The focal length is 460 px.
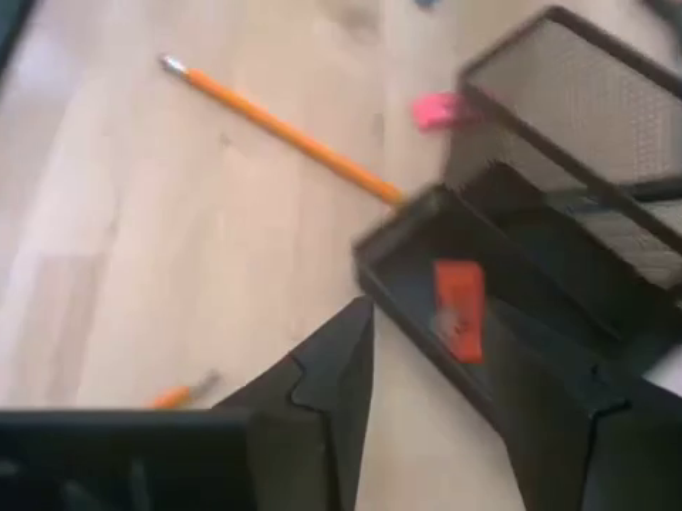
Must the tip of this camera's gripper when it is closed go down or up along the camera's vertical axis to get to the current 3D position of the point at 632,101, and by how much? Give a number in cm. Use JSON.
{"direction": "up", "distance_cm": 7.1}

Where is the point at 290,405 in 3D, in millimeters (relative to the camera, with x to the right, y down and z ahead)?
(-7, 20, 62)

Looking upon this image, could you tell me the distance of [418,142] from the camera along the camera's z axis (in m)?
0.259

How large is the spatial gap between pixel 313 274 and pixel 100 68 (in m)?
0.197

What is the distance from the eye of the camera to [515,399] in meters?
0.082

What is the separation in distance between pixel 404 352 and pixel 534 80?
0.125 m

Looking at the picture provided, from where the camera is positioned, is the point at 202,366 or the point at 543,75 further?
the point at 202,366

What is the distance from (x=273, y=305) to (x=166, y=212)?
79 millimetres

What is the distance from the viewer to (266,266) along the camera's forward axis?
0.759 feet

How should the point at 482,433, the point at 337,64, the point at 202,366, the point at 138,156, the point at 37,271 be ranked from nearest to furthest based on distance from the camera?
the point at 482,433 → the point at 202,366 → the point at 37,271 → the point at 138,156 → the point at 337,64

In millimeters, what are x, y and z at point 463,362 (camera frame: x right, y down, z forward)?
(53, 46, 195)

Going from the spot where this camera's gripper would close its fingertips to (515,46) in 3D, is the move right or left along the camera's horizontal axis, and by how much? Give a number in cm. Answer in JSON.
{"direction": "right", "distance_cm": 4.1}

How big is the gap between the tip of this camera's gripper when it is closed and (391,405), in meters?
0.102

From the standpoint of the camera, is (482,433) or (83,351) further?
(83,351)

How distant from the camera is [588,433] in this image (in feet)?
0.189

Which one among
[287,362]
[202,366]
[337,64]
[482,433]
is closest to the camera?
[287,362]

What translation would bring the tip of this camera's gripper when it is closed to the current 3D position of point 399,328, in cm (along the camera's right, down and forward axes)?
(0.7, 1.5, 10.2)

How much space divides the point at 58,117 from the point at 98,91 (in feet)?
0.088

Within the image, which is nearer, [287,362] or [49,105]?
[287,362]

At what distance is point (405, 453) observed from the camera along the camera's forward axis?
0.623 feet

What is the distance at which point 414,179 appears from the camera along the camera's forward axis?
249 mm

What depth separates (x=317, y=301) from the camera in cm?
22.1

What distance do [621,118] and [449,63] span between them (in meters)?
0.152

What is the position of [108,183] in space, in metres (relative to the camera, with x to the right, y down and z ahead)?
(-0.124, -0.038, 0.259)

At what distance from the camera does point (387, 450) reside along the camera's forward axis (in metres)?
0.191

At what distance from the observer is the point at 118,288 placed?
0.231 m

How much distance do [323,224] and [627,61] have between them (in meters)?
0.149
